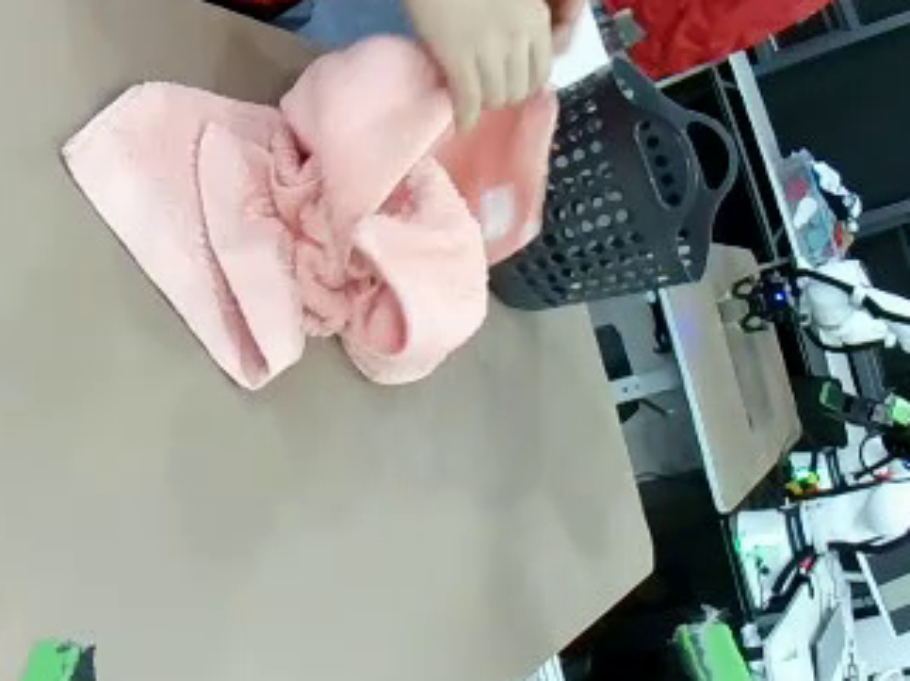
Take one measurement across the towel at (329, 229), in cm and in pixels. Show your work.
Physical size ~ 22.1 cm
Edges: (299, 77), (356, 365)
Size in the image = sqrt((356 - 299)**2 + (365 - 77)**2) = 294 px
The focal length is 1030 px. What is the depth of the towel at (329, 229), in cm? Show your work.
Depth = focal length * physical size / size in the image = 1030 * 22.1 / 294 = 77.4 cm
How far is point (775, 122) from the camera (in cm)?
467.6
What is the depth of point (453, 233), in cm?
77.3
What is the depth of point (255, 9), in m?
0.829
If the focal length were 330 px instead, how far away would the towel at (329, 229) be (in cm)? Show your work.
Depth = focal length * physical size / size in the image = 330 * 22.1 / 294 = 24.8 cm
